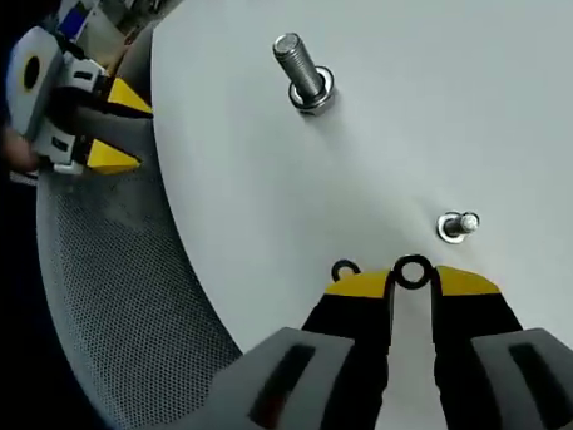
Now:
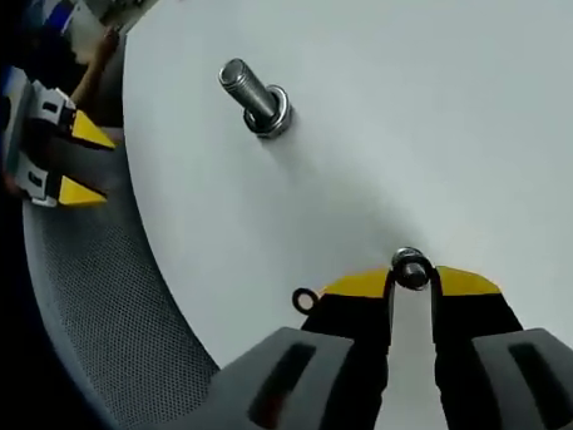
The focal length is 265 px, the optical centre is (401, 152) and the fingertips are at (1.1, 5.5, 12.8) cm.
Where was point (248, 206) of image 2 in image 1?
[288, 181]
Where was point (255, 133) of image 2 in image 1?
[298, 109]
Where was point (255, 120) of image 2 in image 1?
[300, 96]
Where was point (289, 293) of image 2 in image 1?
[327, 267]
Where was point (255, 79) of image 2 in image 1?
[306, 55]
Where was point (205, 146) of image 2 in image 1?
[242, 126]
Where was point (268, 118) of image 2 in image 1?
[313, 95]
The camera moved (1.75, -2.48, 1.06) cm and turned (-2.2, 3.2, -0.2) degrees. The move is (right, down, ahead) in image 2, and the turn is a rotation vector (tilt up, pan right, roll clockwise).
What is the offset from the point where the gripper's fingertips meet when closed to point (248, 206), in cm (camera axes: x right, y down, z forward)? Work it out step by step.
In image 1: (288, 181)
Lens distortion: too large to triangulate
Estimated depth ≈ 16.6 cm
Right of the camera ≈ -11.1 cm
Down from the camera ≈ 3.9 cm
From the fingertips = (right, down, depth) − fingertips = (-11.1, 3.9, 16.6) − (1.1, 5.5, 12.8) = (-12.2, -1.6, 3.8) cm
Between the fingers? no
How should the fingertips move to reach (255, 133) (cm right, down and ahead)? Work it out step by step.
In image 1: (298, 109)
Lens distortion: noticeable, but triangulation still works here
With the camera's turn undone = (298, 109) rotated by (2.2, -3.2, 0.2) degrees = (280, 97)
Shift in y = 97 − 133 = -36 px
Pixels from centre = 97 − 152 = -55 px
Depth = (focal length × move down − pixels from centre × move ahead) ÷ shift = (265 × (-2.48) − (-55) × 1.06) ÷ (-36) = (-657.2 − (-58.3)) ÷ (-36) = -598.9 ÷ (-36) = 16.6 cm
Right of the camera ≈ -10.4 cm
Down from the camera ≈ -1.4 cm
From the fingertips = (right, down, depth) − fingertips = (-10.4, -1.4, 16.6) − (1.1, 5.5, 12.8) = (-11.5, -6.9, 3.8) cm
Between the fingers? no
